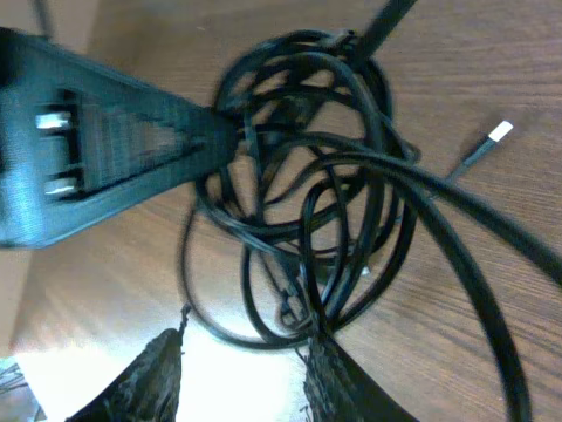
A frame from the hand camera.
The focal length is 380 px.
Q1. need distance the surface at (73, 317) to the surface at (203, 271)
Tell me briefly.
A1. About 32.3 centimeters.

Q2. need distance the surface at (139, 147) to the surface at (61, 397)
Tell me briefly.
A2. About 62.3 centimeters.

Q3. need distance the surface at (254, 280) to the surface at (185, 152)
Tell me briefly.
A3. About 24.8 centimeters.

Q4. Estimate the camera's range to the surface at (254, 280). Tell me briefly.
A4. Depth: 37.1 centimeters.

Q5. Range to the surface at (185, 152)? Tell me briefly.
A5. That's 14.0 centimeters.

Q6. how far behind the surface at (139, 147), depth-wise, is the surface at (61, 397)? Tell me briefly.
A6. About 44.3 centimeters.

